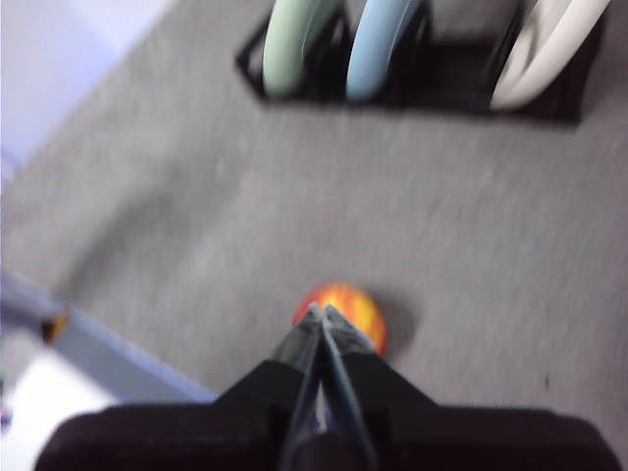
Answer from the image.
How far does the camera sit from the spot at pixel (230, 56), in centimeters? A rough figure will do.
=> 73 cm.
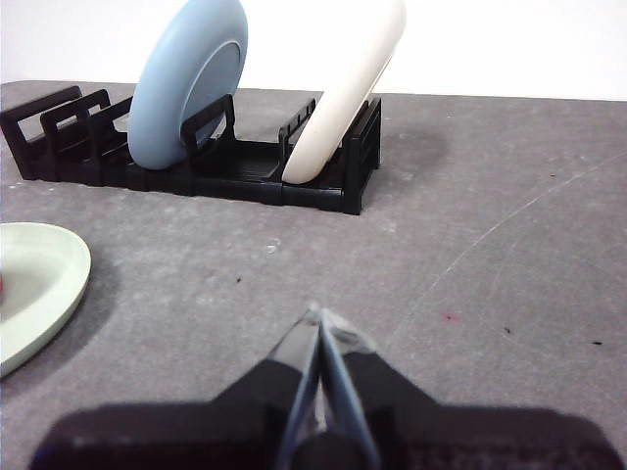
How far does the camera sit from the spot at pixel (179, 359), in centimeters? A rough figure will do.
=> 28 cm.
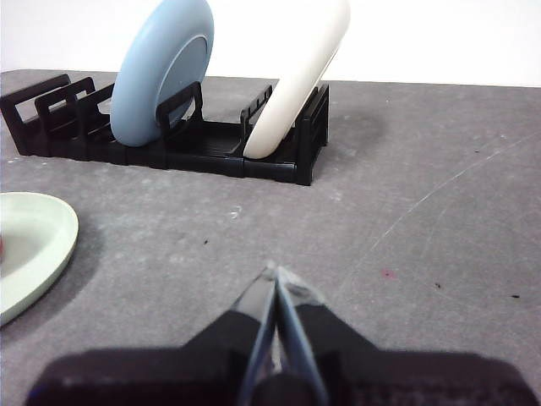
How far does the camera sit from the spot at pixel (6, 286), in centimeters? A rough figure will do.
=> 30 cm.
